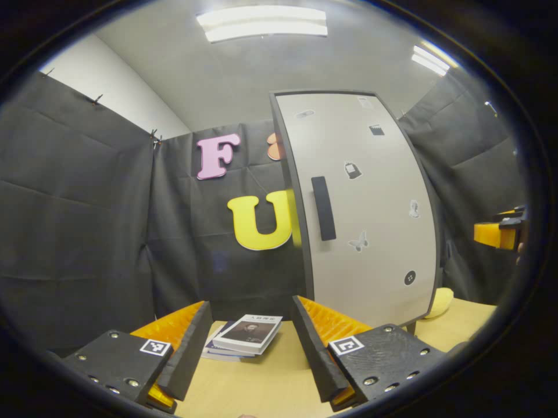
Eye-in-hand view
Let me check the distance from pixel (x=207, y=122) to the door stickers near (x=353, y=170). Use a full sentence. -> The 3D distance between pixel (x=207, y=122) and the door stickers near (x=353, y=170) comes to 266.0 cm.
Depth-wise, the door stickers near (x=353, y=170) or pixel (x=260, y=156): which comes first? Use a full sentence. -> Of the door stickers near (x=353, y=170) and pixel (x=260, y=156), the lower depth value goes to the door stickers near (x=353, y=170).
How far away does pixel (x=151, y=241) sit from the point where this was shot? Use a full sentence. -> The camera is separated from pixel (x=151, y=241) by 88.5 cm.
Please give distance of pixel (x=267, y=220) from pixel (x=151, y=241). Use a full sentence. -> distance from pixel (x=267, y=220) to pixel (x=151, y=241) is roughly 70.4 cm
